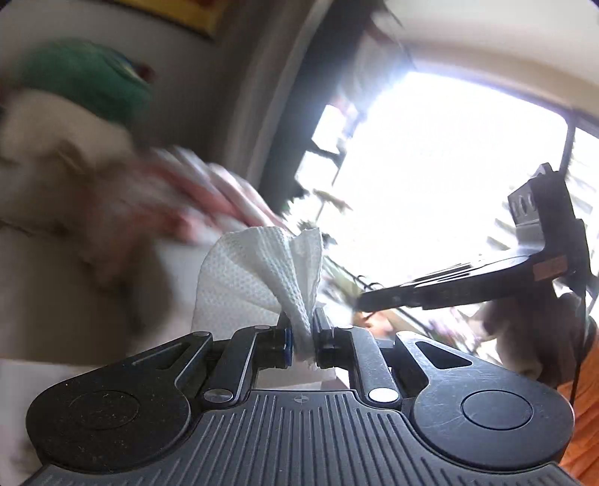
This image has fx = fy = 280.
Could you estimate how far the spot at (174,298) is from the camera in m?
About 0.35 m

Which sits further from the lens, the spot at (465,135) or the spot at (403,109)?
The spot at (403,109)

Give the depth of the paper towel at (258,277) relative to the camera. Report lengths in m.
About 0.13 m

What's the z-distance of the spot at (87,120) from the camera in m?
About 0.54 m

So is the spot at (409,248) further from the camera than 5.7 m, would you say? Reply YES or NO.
NO

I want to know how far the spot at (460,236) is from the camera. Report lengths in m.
About 2.18 m

